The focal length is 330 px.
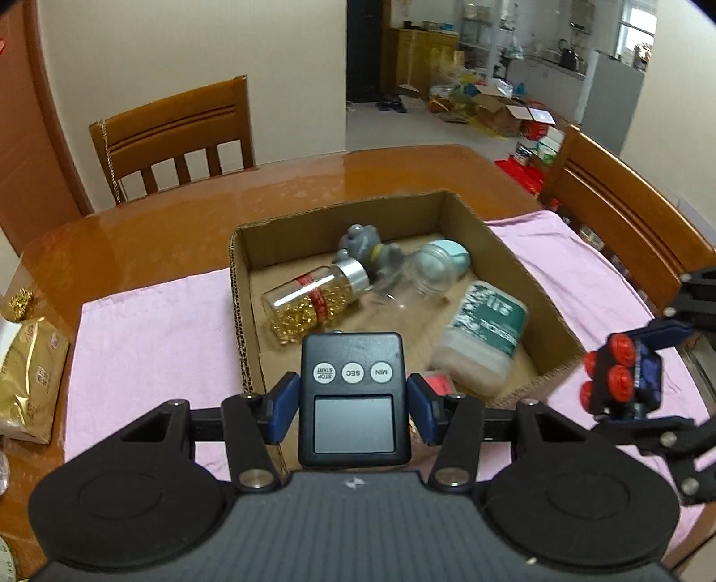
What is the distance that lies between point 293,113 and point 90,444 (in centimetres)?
201.0

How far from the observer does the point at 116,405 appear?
25.3 centimetres

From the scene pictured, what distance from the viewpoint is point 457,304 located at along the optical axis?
1.069 ft

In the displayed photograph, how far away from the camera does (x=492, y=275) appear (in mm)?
325

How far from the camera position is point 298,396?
0.436 feet

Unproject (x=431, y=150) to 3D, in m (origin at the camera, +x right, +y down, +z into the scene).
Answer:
(0.153, -0.299, 0.601)

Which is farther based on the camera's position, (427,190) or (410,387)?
(427,190)

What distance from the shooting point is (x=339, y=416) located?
0.128m

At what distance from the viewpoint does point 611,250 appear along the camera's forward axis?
46.6 cm

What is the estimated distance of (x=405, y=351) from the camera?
289mm

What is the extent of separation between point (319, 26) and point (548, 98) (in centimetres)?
345.7

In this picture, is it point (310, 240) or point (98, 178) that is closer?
point (310, 240)

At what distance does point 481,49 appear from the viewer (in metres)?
2.812

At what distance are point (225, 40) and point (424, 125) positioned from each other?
1973mm

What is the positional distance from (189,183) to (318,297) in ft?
1.333

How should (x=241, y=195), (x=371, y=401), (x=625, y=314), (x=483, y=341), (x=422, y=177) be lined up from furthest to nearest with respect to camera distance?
(x=422, y=177)
(x=241, y=195)
(x=625, y=314)
(x=483, y=341)
(x=371, y=401)

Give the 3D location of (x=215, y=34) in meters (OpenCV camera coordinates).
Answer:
(-0.736, -1.420, 1.225)

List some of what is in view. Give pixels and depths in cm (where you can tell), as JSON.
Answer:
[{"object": "black digital timer", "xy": [354, 395], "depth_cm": 13.3}, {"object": "wooden table", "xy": [178, 224], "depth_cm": 43.3}, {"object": "green label", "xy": [483, 331], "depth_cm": 25.1}, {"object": "cardboard box", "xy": [506, 251], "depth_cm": 29.5}, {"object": "clear empty jar", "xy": [416, 277]}, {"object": "pink cloth", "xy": [152, 331], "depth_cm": 31.0}]
